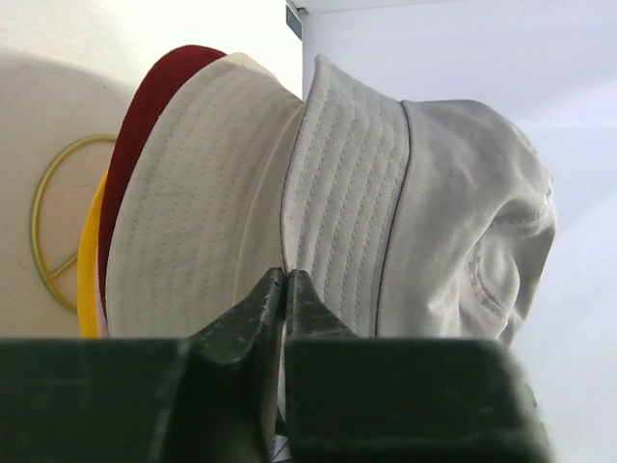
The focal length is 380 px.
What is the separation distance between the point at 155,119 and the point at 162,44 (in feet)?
0.805

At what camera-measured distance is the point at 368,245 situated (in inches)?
6.01

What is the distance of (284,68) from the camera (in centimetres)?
69.8

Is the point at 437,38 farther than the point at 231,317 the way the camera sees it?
Yes

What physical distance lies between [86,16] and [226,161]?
0.210 metres

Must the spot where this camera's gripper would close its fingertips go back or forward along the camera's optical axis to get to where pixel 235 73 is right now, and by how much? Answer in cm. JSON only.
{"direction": "forward", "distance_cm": 3.2}

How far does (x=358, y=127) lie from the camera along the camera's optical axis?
155 millimetres

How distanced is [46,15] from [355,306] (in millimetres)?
270

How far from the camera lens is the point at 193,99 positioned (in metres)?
0.167

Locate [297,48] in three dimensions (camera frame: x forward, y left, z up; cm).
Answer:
(76.7, 0.8, 38.0)

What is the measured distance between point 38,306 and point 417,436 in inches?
11.24

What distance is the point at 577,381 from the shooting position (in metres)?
0.805

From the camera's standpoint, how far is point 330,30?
841 millimetres

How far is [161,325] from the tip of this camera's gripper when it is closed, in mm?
59

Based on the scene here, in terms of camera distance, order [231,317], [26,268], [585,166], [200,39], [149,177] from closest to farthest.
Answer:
1. [231,317]
2. [149,177]
3. [26,268]
4. [200,39]
5. [585,166]

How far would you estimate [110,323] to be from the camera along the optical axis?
0.159 m

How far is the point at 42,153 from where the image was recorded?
0.804 feet

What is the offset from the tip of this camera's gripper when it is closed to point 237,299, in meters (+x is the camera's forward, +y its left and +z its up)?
(0.004, 0.020, -0.009)

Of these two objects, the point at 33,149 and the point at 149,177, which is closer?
the point at 149,177

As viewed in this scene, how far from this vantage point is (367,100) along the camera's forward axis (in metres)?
0.163

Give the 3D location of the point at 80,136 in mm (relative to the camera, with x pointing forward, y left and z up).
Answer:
(273, 161, 72)

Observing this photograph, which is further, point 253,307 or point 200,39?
point 200,39

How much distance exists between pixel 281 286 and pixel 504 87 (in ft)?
2.750

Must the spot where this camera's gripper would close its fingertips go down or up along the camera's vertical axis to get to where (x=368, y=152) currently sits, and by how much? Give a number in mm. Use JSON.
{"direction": "up", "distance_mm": 51}

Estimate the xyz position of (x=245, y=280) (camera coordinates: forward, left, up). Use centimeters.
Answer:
(15.1, 2.2, -1.8)

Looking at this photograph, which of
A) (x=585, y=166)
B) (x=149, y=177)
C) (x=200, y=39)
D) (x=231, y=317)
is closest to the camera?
(x=231, y=317)

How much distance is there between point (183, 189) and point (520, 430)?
14.9 cm
